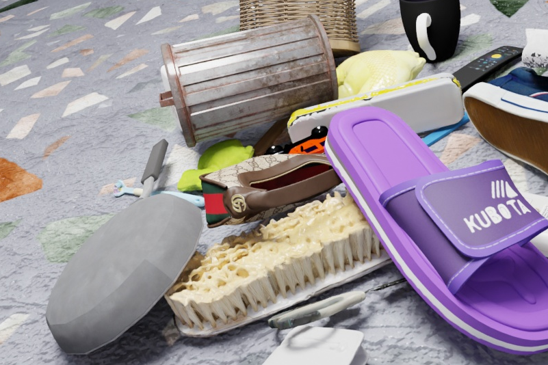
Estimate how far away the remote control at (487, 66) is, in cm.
84.7
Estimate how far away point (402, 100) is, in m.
0.74
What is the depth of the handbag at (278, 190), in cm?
62.0
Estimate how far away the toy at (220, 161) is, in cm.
78.2
